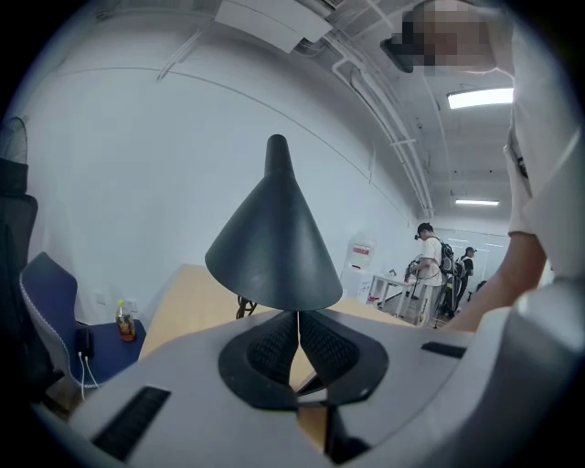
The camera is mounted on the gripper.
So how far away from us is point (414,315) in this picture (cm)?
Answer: I'd say 209.1 centimeters.
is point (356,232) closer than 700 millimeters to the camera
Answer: no
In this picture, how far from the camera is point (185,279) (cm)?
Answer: 56.4 centimeters.
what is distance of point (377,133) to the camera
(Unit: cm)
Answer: Roughly 198.8 centimeters from the viewpoint.
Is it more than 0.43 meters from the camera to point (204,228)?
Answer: yes
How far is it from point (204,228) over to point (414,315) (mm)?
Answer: Around 3753 millimeters.
